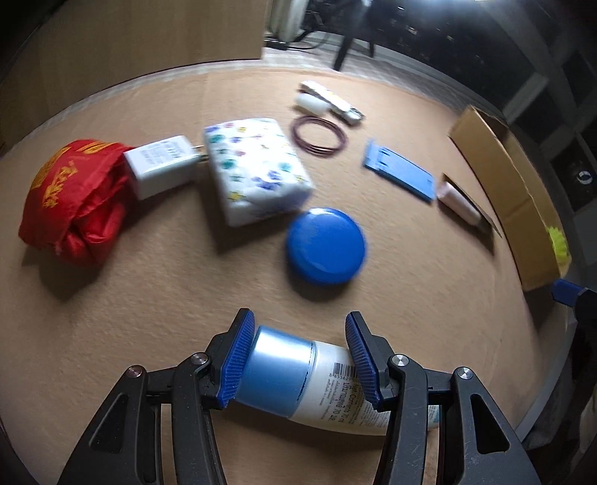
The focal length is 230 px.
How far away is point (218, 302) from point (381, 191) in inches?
5.85

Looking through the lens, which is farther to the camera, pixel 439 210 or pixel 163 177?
pixel 439 210

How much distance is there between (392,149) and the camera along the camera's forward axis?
202mm

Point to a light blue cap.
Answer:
(284, 373)

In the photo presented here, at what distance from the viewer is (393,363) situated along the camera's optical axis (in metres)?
0.070

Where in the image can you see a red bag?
(71, 202)

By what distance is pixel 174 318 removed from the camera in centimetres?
11.3

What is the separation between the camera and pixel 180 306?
116mm

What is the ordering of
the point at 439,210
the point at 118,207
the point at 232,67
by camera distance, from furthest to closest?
the point at 232,67 > the point at 439,210 > the point at 118,207

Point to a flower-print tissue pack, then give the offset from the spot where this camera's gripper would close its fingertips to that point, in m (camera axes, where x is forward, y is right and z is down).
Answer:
(258, 168), offset (-0.007, -0.023, -0.083)

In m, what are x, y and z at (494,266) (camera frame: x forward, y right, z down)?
(0.179, 0.208, 0.014)

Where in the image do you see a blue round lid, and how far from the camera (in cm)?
(325,250), 13.2 cm

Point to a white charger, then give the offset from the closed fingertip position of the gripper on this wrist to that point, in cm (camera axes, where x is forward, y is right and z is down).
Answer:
(161,170), offset (-1.2, -8.6, -8.7)

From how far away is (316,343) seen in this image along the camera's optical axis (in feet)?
0.340

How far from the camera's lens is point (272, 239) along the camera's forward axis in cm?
14.2

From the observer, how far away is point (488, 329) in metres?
0.151

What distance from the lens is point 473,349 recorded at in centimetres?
14.1

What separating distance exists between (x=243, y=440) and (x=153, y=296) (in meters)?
0.098

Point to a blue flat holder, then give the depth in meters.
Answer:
[399,170], 0.186 meters

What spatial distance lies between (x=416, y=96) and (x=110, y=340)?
0.485 m

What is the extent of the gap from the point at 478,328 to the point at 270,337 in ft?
0.594

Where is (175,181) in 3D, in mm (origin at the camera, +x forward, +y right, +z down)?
(135, -84, -50)

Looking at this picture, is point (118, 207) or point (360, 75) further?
point (360, 75)
